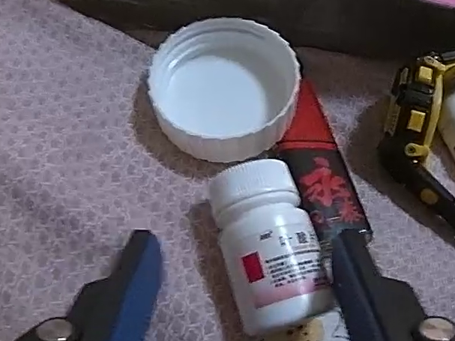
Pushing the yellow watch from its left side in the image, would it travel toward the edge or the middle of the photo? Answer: The edge.
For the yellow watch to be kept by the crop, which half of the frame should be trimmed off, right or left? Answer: Left.
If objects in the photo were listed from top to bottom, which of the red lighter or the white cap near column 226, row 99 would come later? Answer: The red lighter.
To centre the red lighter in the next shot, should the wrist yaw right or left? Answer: Right.
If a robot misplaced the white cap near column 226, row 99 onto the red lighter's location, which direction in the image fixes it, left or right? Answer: Left.
